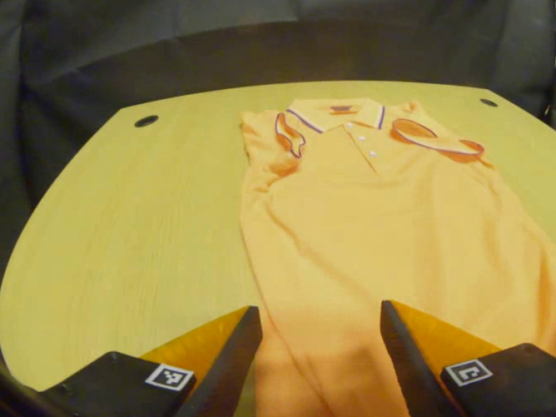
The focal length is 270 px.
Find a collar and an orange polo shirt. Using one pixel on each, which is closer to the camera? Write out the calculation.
Collar: at (323, 115), depth ~ 47.3 cm
Orange polo shirt: at (386, 219), depth ~ 28.4 cm
Comparison: 28.4 < 47.3
Closer to the camera: orange polo shirt
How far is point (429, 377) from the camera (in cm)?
6.6
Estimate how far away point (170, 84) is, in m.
0.588
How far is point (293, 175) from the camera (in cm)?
34.2
